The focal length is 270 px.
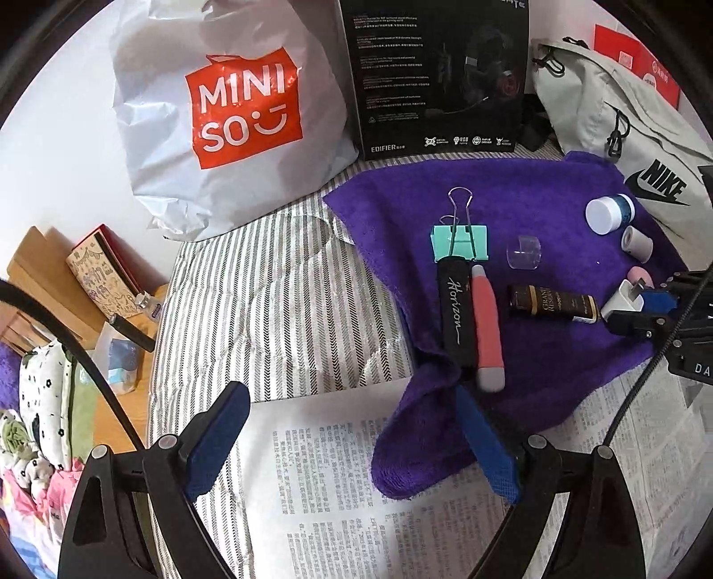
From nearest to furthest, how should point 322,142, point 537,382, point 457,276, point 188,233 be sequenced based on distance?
point 537,382 < point 457,276 < point 322,142 < point 188,233

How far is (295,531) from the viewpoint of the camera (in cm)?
11.6

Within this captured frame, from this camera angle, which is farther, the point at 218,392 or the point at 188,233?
the point at 188,233

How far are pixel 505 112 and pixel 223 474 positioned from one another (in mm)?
447

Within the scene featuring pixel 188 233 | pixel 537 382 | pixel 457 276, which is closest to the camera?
pixel 537 382

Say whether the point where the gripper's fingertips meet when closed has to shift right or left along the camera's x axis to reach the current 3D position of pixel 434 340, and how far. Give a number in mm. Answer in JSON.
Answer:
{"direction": "right", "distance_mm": 47}

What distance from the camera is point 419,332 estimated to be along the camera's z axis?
5.72 inches

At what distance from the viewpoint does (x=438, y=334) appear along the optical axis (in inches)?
6.22

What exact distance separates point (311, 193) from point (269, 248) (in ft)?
0.262

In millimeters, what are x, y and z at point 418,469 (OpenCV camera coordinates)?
(34, 81, 119)

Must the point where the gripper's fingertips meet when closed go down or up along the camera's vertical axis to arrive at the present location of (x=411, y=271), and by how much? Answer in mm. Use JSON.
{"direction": "up", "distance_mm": 62}

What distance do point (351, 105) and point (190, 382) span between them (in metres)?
0.309

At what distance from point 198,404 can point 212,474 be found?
0.121m

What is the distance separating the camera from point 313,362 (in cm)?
17.6

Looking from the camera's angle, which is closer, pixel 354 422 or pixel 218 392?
pixel 354 422

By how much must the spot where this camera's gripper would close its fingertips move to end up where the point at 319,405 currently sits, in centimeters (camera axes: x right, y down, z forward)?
(-2.0, 2.3, 2.5)

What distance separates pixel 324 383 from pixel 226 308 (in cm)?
10.6

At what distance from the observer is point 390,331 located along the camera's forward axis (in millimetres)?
178

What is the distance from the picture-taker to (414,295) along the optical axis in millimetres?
166

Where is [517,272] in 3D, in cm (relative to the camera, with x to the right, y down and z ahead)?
(12.5, -2.8, 17.8)

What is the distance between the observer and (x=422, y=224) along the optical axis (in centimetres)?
21.3

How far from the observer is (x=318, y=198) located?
262 mm

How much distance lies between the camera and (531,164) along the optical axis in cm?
20.4

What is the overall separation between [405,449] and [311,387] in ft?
0.242

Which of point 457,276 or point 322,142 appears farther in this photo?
point 322,142

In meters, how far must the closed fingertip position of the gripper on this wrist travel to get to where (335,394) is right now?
0.034

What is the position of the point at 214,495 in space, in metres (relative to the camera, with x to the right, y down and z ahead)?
(-0.091, 0.122, 0.133)
